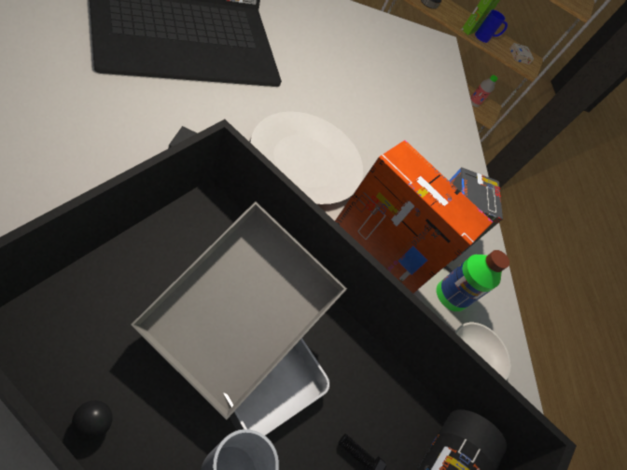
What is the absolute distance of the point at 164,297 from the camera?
56.1 centimetres

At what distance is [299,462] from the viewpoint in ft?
1.90

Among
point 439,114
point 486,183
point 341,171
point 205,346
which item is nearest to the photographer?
point 205,346

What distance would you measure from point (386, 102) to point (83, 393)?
780mm

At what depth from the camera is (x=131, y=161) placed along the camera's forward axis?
72.6 centimetres

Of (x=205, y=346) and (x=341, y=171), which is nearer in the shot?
(x=205, y=346)

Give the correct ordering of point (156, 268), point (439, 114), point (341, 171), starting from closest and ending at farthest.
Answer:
1. point (156, 268)
2. point (341, 171)
3. point (439, 114)

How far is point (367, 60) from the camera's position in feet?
3.54

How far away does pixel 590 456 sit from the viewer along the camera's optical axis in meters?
1.81

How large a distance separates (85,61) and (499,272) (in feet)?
2.42

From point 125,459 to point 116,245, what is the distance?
266 millimetres

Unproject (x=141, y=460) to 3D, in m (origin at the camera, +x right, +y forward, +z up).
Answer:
(-0.187, 0.523, -0.244)

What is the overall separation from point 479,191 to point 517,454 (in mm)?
369

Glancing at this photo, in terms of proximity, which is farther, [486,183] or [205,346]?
[486,183]

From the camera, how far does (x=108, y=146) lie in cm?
72.6

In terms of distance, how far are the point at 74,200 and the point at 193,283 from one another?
0.16 meters

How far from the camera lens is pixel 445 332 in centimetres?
60.8

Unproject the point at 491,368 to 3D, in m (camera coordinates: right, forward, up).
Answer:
(0.216, 0.603, -0.163)

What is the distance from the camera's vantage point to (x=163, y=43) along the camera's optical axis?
870 mm

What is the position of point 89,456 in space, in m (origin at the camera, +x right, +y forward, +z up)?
(-0.237, 0.507, -0.234)

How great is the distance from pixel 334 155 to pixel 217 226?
27.3cm

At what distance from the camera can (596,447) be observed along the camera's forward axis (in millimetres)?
1847
